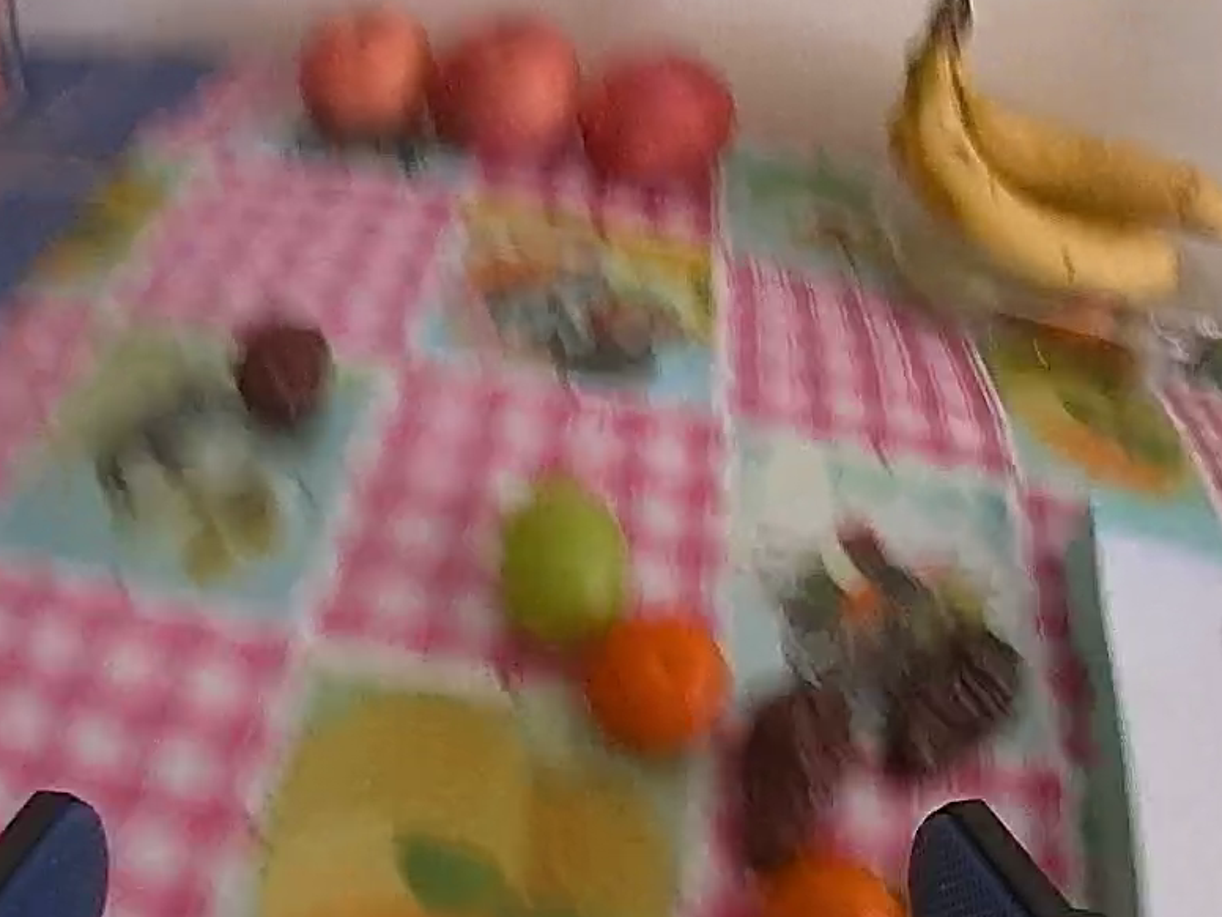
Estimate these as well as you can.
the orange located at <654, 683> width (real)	0.038 meters
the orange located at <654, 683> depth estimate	0.240 meters
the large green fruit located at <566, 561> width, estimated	0.035 meters
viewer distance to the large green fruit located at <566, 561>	0.258 meters
